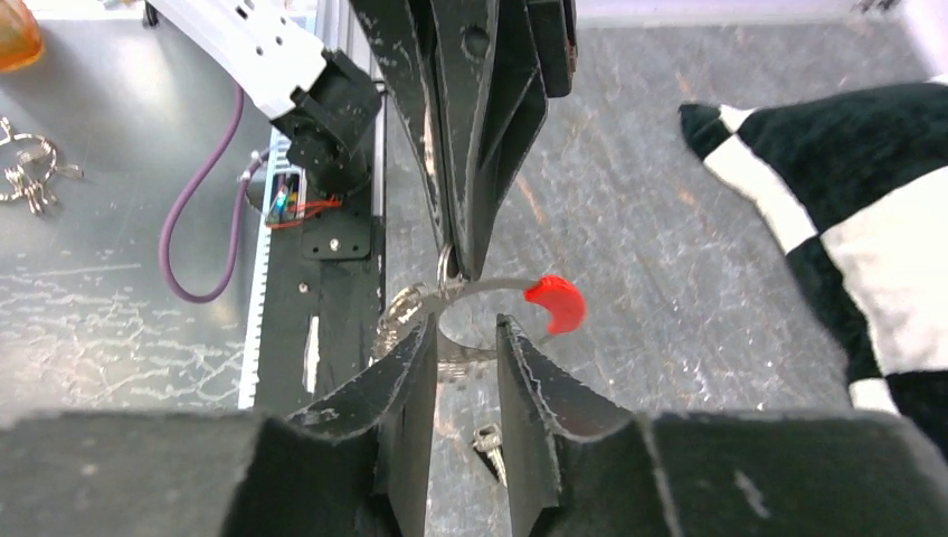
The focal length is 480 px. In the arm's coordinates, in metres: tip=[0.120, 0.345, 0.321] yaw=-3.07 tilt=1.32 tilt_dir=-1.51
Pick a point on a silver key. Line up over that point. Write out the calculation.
Silver key: at (485, 442)
Where the gripper would land: (455, 434)
Error right in the picture ≈ 0.028 m
Error up in the picture ≈ -0.007 m
Picture right, in the arm's axes = (cos(yaw), sin(yaw)) = (cos(-3.07), sin(-3.07)) = (-0.997, -0.072)
Picture up, in the arm's axes = (-sin(yaw), cos(yaw)) = (0.072, -0.997)
Move = error right × picture right + error up × picture up = 0.028 × (-0.997, -0.072) + (-0.007) × (0.072, -0.997) = (-0.028, 0.005) m
Target = tip + move = (0.120, 0.345) + (-0.028, 0.005) = (0.092, 0.350) m
Distance to move = √((-0.028)² + 0.005²) = 0.028 m
Lined up before moving (within 0.02 m)? 0.028 ≥ 0.02, so no
